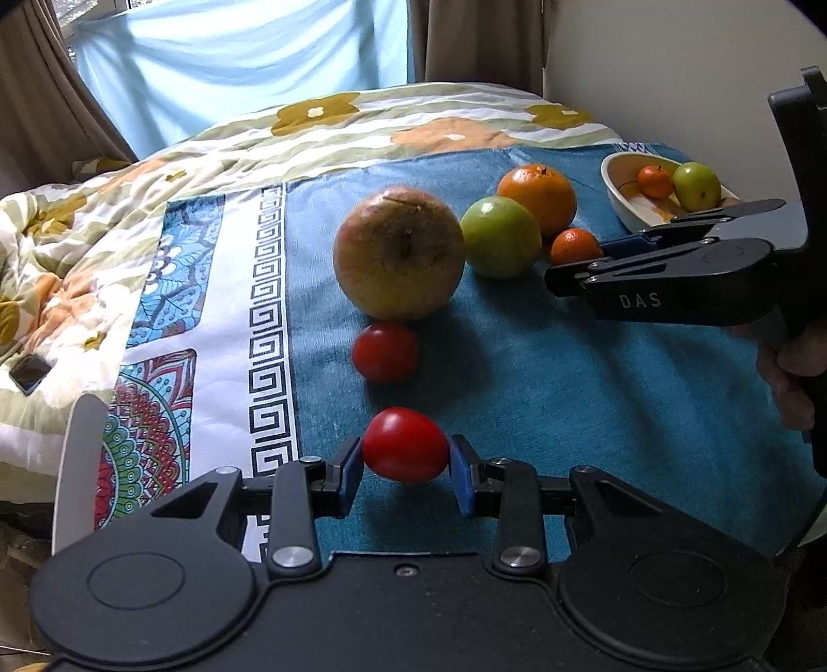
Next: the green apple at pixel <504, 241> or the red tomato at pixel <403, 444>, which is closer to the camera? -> red tomato
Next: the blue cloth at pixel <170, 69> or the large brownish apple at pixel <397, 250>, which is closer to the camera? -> large brownish apple
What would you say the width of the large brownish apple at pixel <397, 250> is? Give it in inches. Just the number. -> 2.7
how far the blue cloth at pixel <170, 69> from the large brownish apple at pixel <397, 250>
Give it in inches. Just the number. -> 62.3
